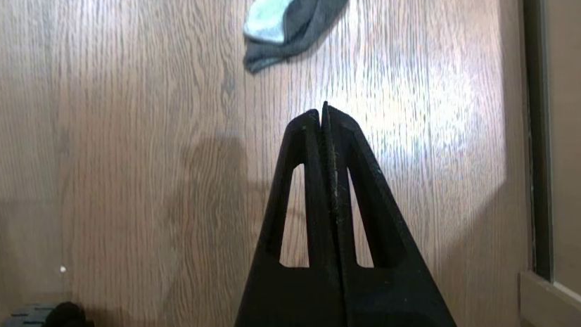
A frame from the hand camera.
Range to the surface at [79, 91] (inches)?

23.7 inches.

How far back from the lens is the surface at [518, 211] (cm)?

61.0 centimeters.

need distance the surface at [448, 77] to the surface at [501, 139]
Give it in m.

0.109 meters.

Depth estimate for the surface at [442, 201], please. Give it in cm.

60.9 centimeters.

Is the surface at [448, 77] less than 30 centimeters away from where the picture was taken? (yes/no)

No.

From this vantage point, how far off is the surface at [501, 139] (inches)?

23.8 inches.

